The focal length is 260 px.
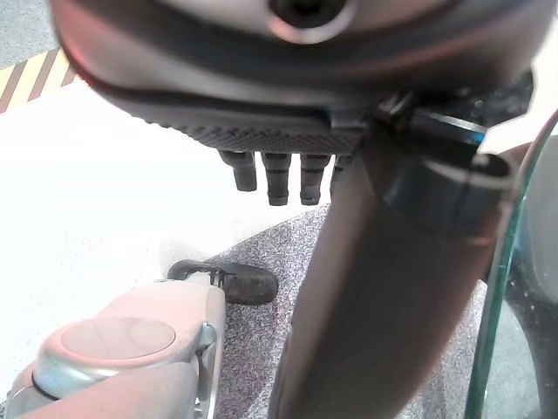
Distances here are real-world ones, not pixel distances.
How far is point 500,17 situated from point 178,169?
56.6 cm

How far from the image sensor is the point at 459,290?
2.62 inches

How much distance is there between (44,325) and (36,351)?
0.147 ft

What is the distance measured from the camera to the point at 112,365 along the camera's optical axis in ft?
0.511

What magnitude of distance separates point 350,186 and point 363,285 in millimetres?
27

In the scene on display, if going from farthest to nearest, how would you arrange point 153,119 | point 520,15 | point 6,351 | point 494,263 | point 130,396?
1. point 6,351
2. point 494,263
3. point 130,396
4. point 153,119
5. point 520,15

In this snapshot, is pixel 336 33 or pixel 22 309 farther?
pixel 22 309

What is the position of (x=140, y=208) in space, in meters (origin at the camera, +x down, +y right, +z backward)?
(-0.027, -0.296, -0.518)

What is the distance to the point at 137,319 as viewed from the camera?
0.671 ft

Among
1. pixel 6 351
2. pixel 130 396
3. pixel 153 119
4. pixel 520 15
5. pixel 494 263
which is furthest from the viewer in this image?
pixel 6 351

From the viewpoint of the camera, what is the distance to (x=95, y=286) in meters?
0.487

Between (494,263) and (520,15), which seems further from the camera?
(494,263)

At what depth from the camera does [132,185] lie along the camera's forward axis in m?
0.521

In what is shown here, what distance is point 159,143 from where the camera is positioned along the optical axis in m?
0.538

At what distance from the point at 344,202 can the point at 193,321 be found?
0.663 ft

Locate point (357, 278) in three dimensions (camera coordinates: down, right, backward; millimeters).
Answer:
(15, 17, -71)

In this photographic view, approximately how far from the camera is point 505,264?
0.221 m

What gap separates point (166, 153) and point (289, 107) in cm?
55.5

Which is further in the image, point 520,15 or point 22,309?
point 22,309

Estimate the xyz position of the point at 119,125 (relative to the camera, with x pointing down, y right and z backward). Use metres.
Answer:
(-0.193, -0.348, -0.531)

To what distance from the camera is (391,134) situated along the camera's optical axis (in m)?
0.061

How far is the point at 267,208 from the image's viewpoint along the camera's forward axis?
56.6cm

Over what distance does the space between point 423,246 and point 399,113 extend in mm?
31
